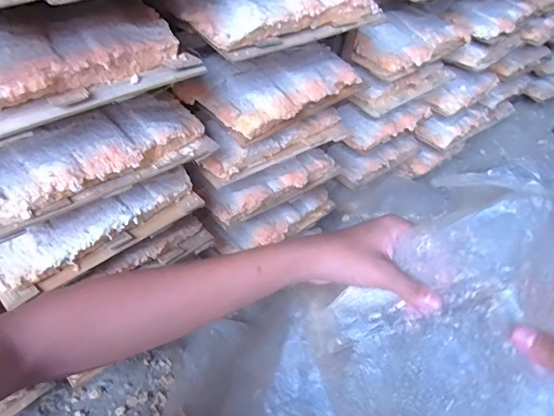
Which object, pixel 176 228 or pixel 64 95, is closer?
pixel 64 95

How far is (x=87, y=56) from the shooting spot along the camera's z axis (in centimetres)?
31.8

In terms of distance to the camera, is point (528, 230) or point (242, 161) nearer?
point (528, 230)

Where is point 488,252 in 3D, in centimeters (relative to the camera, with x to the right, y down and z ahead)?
(15.4, 3.3, 31.6)

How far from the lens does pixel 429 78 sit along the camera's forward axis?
753 mm

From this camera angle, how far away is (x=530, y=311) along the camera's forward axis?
295 mm

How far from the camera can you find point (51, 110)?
315mm

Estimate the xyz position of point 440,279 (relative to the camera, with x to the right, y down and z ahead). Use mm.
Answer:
(128, 56, 339)

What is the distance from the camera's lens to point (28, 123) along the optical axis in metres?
0.310

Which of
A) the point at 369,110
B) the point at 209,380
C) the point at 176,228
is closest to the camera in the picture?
the point at 176,228

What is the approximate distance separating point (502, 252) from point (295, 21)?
0.281m

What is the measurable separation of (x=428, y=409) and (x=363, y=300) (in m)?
0.094

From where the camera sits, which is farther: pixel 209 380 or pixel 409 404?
pixel 209 380

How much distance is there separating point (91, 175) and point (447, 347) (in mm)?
327

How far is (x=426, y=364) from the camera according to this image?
1.117 feet

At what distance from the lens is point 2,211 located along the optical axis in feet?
1.138

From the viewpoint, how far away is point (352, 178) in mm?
768

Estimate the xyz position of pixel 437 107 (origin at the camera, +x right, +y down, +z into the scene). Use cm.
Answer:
(31.1, -19.5, 84.0)

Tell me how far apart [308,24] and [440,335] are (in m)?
0.319

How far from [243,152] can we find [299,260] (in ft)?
0.714

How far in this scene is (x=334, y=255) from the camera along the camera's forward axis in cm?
34.0

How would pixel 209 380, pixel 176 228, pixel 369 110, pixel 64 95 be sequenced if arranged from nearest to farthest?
1. pixel 64 95
2. pixel 176 228
3. pixel 209 380
4. pixel 369 110

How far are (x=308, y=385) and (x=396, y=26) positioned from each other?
1.732 feet
